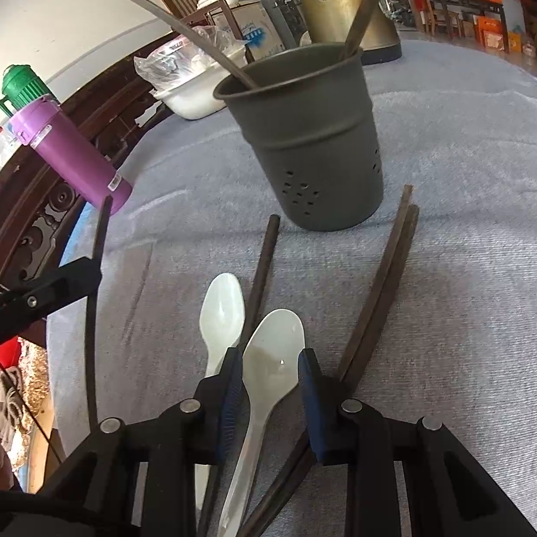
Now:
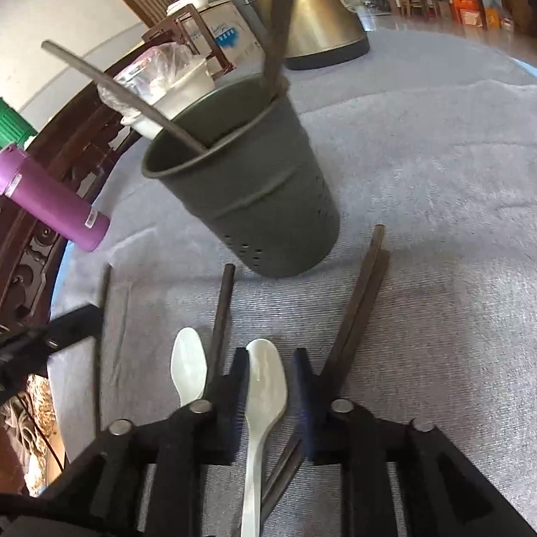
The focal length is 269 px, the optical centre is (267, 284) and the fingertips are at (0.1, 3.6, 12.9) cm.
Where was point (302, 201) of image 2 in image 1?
[363, 150]
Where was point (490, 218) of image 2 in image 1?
[516, 198]
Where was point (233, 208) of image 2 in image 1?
[300, 142]
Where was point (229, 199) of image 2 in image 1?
[298, 132]
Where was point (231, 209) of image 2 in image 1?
[297, 143]
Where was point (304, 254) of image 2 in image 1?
[357, 206]
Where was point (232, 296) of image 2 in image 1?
[276, 246]
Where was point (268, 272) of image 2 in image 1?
[316, 224]
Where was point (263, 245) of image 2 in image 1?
[321, 188]
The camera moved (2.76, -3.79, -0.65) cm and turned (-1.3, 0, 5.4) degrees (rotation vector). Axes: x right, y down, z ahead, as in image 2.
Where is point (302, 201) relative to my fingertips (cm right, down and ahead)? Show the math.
In image 1: (363, 150)
Lens distortion: too large to triangulate
Estimated depth ≈ 13.2 cm
Right of the camera ≈ 1.8 cm
Down from the camera ≈ -4.3 cm
From the fingertips = (right, down, depth) − fingertips = (1.8, -4.3, 13.2) − (0.1, 3.6, 12.9) = (1.7, -7.9, 0.3) cm
Between the fingers? no
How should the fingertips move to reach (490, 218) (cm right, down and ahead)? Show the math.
In image 1: (516, 198)
Lens distortion: too large to triangulate
Estimated depth ≈ 12.6 cm
Right of the camera ≈ 14.6 cm
Down from the camera ≈ -4.4 cm
From the fingertips = (right, down, depth) − fingertips = (14.6, -4.4, 12.6) − (0.1, 3.6, 12.9) = (14.5, -8.0, -0.3) cm
Between the fingers? no
